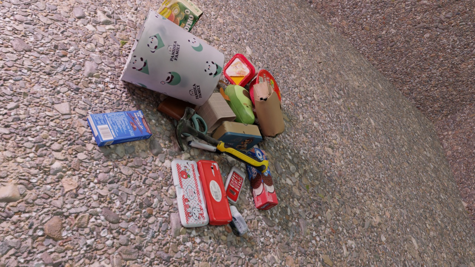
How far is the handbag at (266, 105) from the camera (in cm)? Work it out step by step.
Endpoints: (263, 81), (274, 136)
Actual size ≈ 20.7 cm
Size in pixels = √((274 - 263)² + (136 - 81)²) = 56 px
Focal length ≈ 340 px
Distance = focal length · actual size / size in pixels = 340 · 20.7 / 56 = 125.7 cm
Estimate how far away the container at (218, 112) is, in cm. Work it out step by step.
Endpoints: (213, 92), (229, 121)
Actual size ≈ 11.0 cm
Size in pixels = √((229 - 213)² + (121 - 92)²) = 33 px
Distance = focal length · actual size / size in pixels = 340 · 11.0 / 33 = 113.3 cm
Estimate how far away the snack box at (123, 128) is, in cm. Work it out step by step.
Endpoints: (91, 131), (147, 122)
Actual size ≈ 15.1 cm
Size in pixels = √((147 - 91)² + (131 - 122)²) = 57 px
Distance = focal length · actual size / size in pixels = 340 · 15.1 / 57 = 90.1 cm
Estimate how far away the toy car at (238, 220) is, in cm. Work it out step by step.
Endpoints: (229, 206), (244, 233)
Actual size ≈ 9.0 cm
Size in pixels = √((244 - 229)² + (233 - 206)²) = 31 px
Distance = focal length · actual size / size in pixels = 340 · 9.0 / 31 = 98.7 cm
